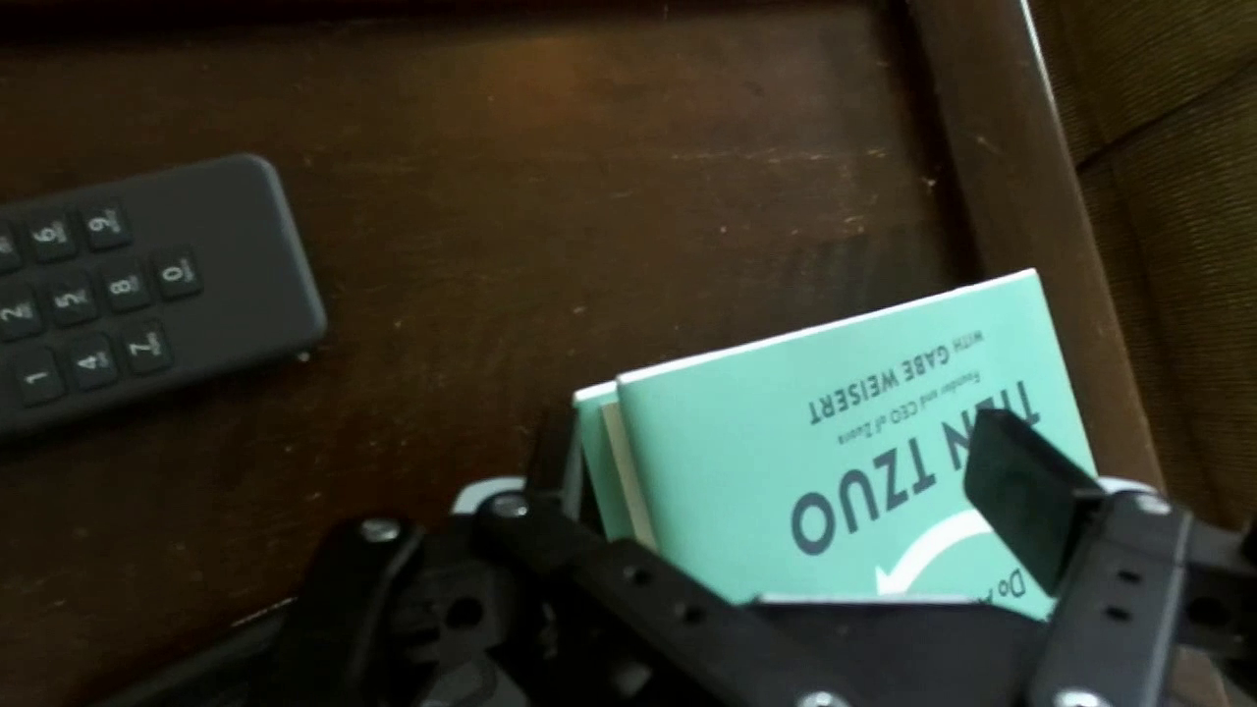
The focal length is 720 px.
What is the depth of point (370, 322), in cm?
18.6
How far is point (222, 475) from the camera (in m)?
0.171
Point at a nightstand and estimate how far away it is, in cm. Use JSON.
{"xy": [588, 196], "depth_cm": 21.1}
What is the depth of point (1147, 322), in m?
0.454
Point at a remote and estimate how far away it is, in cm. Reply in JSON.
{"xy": [236, 256], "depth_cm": 15.4}
